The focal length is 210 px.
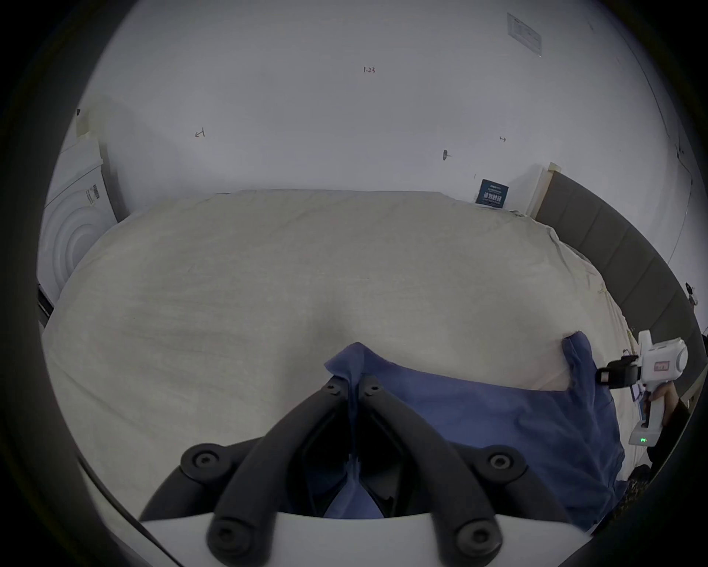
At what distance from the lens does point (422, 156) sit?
69.2cm

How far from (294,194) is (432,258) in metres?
0.49

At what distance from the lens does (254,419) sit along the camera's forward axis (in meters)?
0.18

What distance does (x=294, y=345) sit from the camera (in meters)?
0.25

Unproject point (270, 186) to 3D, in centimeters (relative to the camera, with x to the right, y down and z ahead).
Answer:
(-33.3, -38.6, 72.5)

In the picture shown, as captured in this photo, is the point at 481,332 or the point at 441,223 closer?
the point at 481,332

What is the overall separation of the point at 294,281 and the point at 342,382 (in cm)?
25.6

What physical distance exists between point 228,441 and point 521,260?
715 millimetres

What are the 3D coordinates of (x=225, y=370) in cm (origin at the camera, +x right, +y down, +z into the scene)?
(-15.9, 10.6, 21.0)

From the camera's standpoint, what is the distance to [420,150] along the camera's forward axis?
0.67m

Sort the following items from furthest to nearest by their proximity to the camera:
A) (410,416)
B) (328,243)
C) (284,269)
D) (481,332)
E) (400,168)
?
(400,168) → (328,243) → (284,269) → (481,332) → (410,416)

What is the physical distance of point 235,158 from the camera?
0.63 meters

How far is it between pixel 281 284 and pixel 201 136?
77.8 cm

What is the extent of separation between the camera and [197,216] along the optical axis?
1.635 feet

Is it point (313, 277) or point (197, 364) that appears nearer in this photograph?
point (197, 364)

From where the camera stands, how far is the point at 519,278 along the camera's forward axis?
0.40 metres

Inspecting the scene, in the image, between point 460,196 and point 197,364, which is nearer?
point 197,364

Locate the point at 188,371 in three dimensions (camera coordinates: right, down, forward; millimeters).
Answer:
(-214, 112, 198)

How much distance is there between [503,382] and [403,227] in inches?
16.10

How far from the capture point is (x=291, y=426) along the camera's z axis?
0.06m

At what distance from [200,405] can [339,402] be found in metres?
0.22

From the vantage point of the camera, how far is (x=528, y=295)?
1.182 ft

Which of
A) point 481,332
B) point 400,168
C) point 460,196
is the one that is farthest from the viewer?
point 460,196
